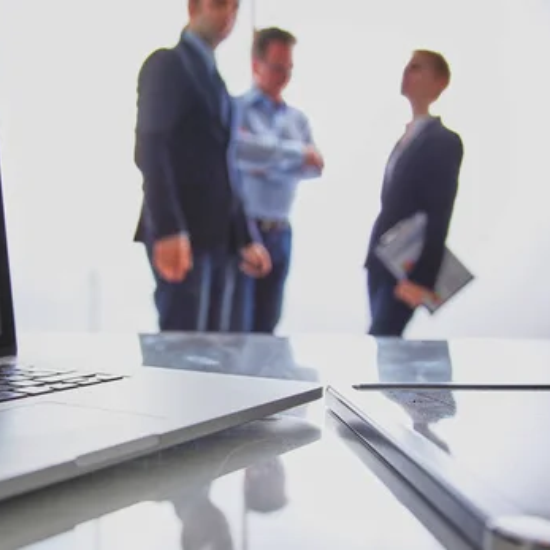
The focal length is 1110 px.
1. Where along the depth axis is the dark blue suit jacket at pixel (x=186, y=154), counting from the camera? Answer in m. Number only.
3.682
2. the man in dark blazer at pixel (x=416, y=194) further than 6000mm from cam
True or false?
false
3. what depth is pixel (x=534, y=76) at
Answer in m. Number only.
3.699
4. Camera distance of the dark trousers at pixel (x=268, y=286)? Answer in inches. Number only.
148.3
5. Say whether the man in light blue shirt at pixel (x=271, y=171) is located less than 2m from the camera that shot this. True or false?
false
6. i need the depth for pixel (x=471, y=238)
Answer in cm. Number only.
370.9
